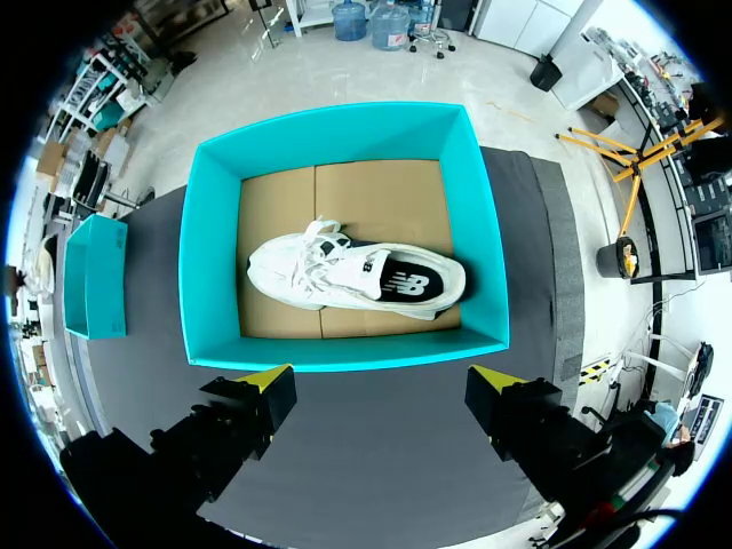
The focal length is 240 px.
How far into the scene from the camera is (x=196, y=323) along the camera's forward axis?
0.23 meters

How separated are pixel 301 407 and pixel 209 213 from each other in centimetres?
33.7

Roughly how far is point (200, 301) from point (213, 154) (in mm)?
214

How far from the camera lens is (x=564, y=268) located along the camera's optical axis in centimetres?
37.0

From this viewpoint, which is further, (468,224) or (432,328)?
(432,328)

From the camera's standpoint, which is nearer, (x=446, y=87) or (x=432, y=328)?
(x=432, y=328)

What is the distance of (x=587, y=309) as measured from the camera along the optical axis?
1134 mm

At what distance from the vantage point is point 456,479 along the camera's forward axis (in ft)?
1.12

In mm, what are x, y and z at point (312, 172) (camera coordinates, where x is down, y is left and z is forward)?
(-182, 115, 359)

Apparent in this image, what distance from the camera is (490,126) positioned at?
120.3 centimetres

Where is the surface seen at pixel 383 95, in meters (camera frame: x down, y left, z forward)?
(-1.184, -0.011, 1.194)

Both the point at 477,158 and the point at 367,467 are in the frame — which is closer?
the point at 477,158

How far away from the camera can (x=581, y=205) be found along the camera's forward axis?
1176 mm

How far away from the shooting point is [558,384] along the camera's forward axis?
360mm

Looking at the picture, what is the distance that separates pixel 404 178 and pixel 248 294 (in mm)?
314

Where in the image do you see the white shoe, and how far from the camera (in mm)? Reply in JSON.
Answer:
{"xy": [353, 275], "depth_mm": 247}

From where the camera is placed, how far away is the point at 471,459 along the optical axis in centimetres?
34.6
